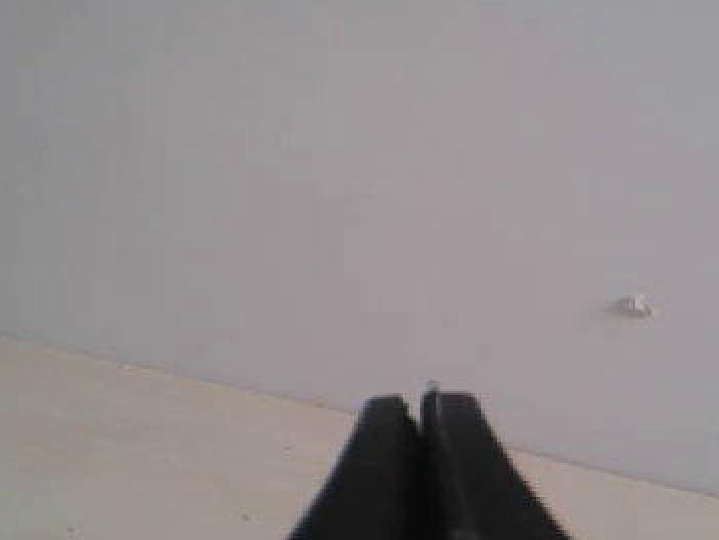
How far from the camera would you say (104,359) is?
760mm

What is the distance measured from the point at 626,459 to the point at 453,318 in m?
0.160

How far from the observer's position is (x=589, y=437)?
70.9cm

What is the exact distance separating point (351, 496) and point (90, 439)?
0.600 m

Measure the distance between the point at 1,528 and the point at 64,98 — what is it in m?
0.273

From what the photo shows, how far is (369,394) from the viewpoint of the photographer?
28.62 inches

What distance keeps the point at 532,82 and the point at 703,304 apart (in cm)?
18.7

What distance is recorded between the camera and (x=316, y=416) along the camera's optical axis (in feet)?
2.417

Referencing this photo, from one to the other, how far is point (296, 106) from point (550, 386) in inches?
10.22

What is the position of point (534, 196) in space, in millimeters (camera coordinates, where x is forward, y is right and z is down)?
(640, 113, -47)

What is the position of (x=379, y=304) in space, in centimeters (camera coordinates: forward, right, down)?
(69.4, 1.4, 2.4)

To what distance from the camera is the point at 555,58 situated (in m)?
0.598

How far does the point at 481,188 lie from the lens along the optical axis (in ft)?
2.111

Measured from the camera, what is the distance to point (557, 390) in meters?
0.697

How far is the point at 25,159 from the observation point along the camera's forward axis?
695mm

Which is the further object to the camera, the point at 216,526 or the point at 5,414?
the point at 5,414

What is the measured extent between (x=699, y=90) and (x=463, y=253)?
0.599 feet

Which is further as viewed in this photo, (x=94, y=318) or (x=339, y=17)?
(x=94, y=318)

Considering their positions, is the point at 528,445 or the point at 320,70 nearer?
the point at 320,70

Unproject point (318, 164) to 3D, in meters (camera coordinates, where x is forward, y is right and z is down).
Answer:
(0.657, -0.027, -0.070)

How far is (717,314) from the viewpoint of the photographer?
651 mm
